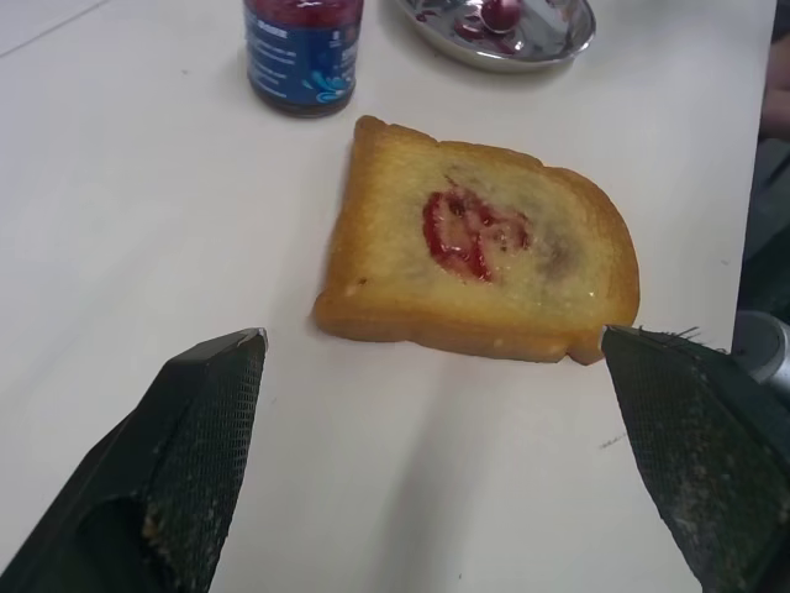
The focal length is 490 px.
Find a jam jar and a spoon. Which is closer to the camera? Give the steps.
Jam jar: at (300, 40), depth: about 22.3 cm
Spoon: at (509, 17), depth: about 33.0 cm
Depths: 22.3 < 33.0
Answer: jam jar
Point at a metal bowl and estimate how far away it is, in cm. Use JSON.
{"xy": [556, 30], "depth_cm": 33.5}
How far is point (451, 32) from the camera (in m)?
0.327
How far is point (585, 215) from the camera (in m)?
0.233
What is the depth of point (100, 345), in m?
0.181
